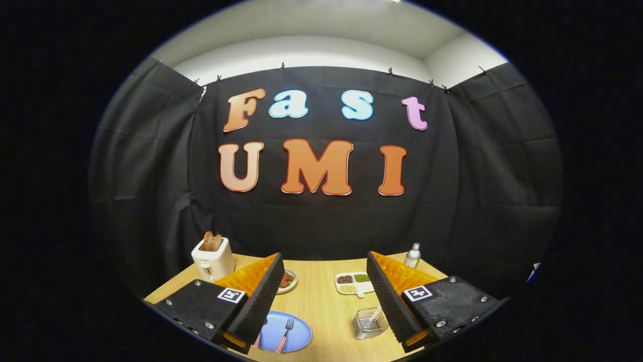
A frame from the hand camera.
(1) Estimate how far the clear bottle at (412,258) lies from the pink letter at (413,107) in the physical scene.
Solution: Roughly 99.2 cm.
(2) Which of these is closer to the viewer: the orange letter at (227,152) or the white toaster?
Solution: The white toaster.
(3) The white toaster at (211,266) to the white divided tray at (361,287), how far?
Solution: Roughly 53.2 cm.
